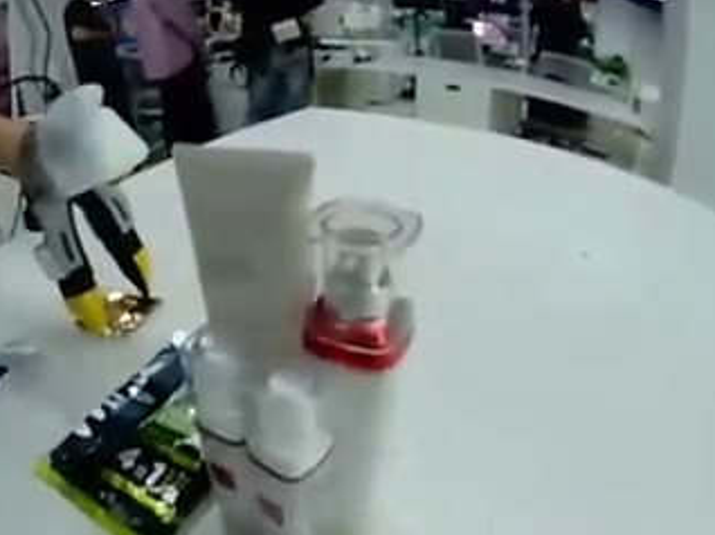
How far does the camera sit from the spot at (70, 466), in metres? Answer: The depth is 0.235 metres.
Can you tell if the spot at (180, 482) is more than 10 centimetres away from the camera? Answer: Yes
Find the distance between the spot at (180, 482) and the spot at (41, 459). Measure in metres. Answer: Estimated: 0.104 metres.
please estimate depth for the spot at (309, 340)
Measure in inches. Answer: Close to 6.7 inches.
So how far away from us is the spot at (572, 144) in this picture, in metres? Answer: The camera is 2.865 metres from the spot at (572, 144).
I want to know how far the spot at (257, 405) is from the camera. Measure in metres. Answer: About 0.160 metres from the camera.
